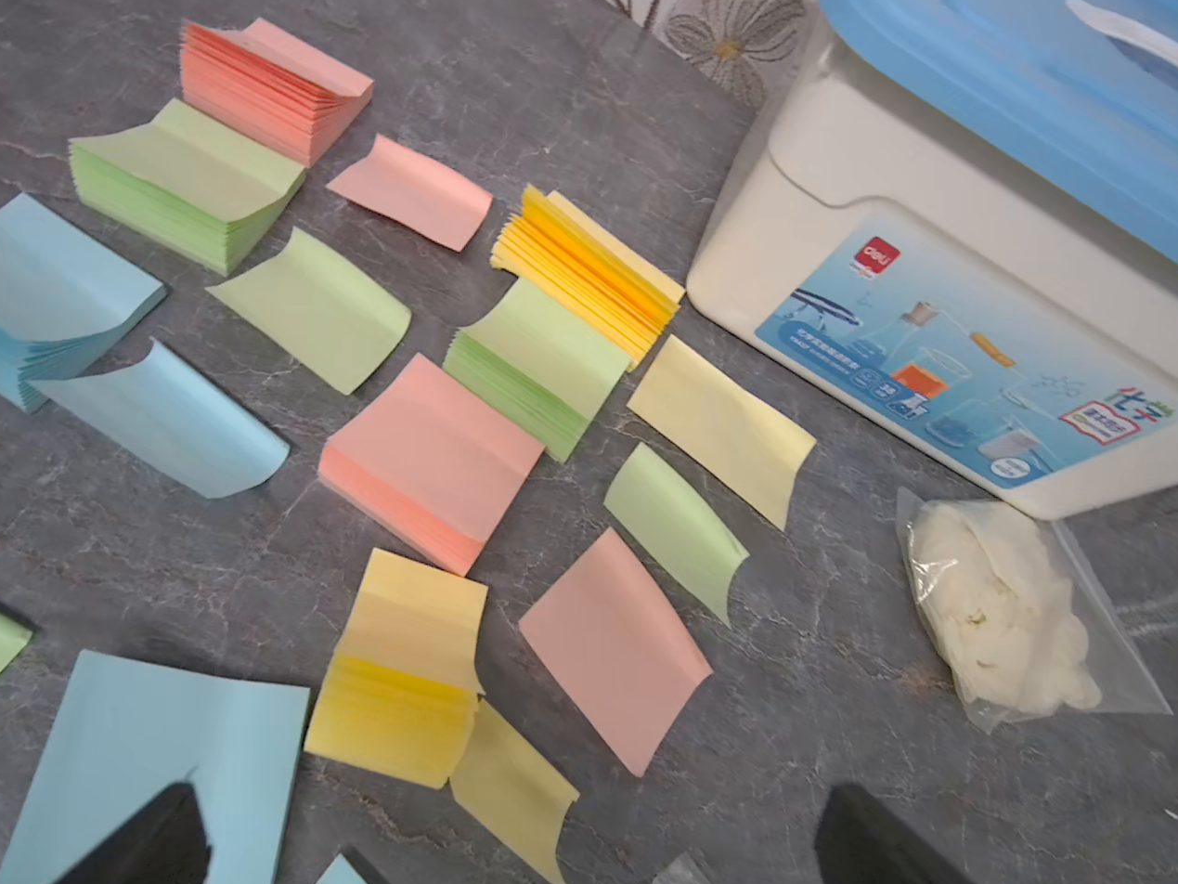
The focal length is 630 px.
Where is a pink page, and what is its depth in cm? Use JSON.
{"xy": [607, 636], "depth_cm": 28.6}
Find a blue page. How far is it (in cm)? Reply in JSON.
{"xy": [149, 725], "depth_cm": 21.2}
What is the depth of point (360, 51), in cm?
43.7
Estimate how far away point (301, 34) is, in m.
0.426
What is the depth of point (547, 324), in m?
0.359
